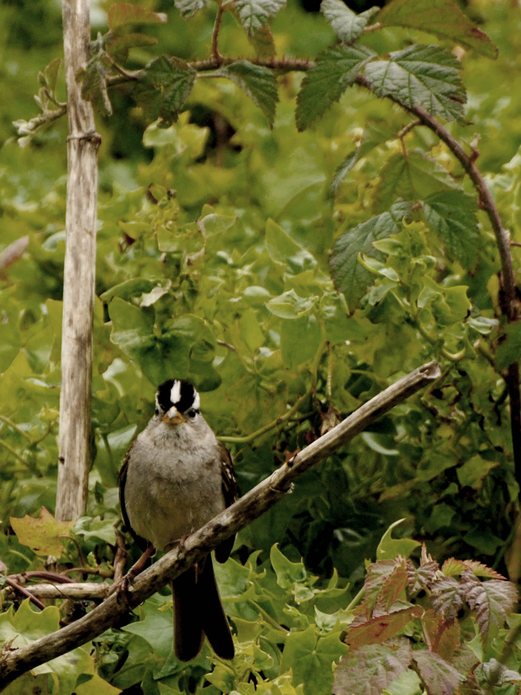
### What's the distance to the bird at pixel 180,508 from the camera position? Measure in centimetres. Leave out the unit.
71.7

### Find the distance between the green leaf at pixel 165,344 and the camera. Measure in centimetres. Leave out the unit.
67.4

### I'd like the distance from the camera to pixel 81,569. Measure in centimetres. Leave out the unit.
65.7

